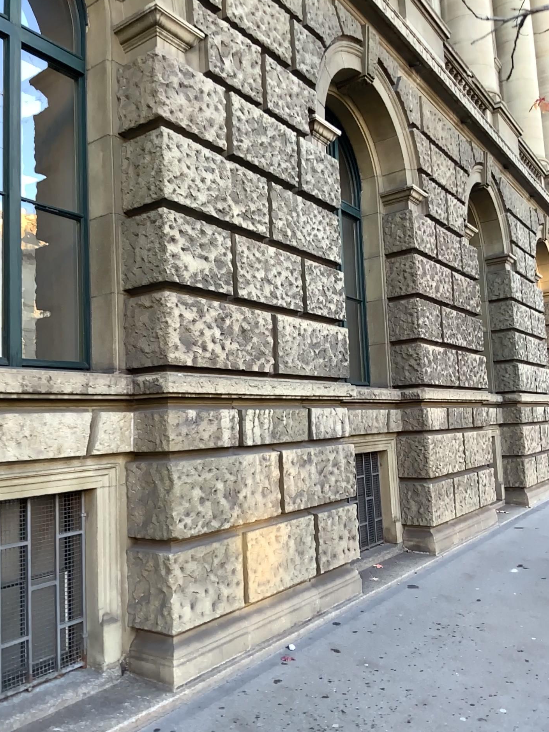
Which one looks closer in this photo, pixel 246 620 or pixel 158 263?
pixel 158 263

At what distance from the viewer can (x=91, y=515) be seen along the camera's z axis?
11.8 feet

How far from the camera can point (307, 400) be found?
489 centimetres

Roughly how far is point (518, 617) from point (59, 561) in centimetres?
328

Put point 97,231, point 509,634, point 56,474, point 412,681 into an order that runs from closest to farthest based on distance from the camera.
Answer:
point 56,474, point 412,681, point 97,231, point 509,634

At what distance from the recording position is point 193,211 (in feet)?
13.1

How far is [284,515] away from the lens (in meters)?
4.50

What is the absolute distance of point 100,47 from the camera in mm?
4051

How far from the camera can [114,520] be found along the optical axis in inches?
144

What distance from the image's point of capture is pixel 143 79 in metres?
3.88

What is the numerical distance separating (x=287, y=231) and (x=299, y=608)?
282 cm

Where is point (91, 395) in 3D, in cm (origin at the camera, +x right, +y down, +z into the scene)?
(-103, 16, 348)

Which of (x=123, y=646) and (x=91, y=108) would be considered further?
(x=91, y=108)

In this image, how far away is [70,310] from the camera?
4.49m

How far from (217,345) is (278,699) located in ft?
6.92

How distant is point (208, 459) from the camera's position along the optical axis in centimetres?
393

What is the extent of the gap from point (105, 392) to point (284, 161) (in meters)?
2.47

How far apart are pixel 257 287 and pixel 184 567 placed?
1.98 metres

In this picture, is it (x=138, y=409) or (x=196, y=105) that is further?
(x=196, y=105)

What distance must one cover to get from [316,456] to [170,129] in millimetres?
2640

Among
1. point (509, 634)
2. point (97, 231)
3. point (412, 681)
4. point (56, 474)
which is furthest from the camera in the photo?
point (509, 634)

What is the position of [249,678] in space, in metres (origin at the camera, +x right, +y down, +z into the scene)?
(-0.15, 1.85, 3.68)

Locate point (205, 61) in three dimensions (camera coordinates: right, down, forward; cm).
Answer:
(-47, -207, 420)
